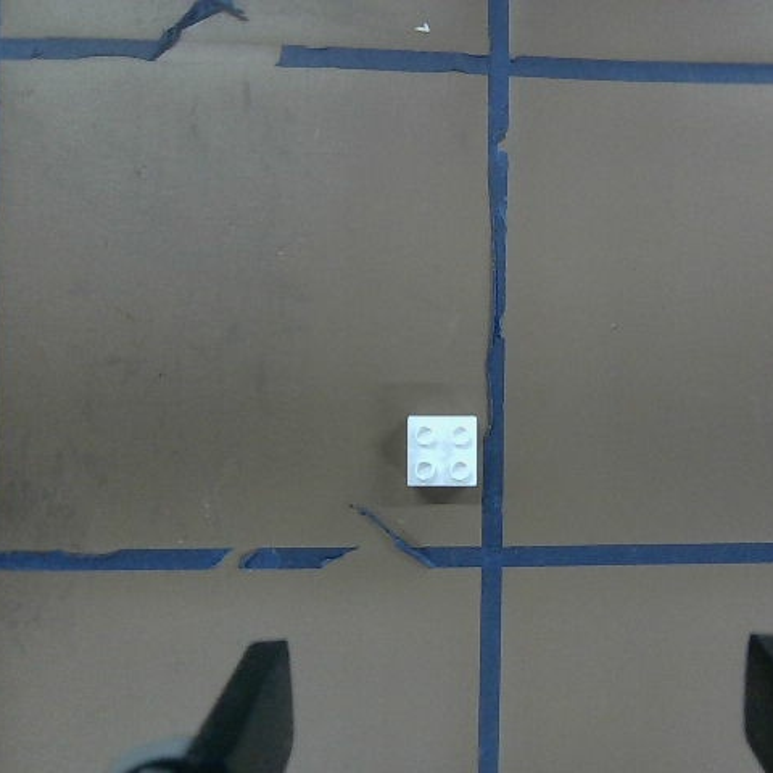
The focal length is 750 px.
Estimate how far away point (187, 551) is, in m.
0.35
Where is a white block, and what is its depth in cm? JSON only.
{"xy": [440, 442], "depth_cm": 33.7}
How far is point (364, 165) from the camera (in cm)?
35.6
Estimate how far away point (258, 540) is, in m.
0.35
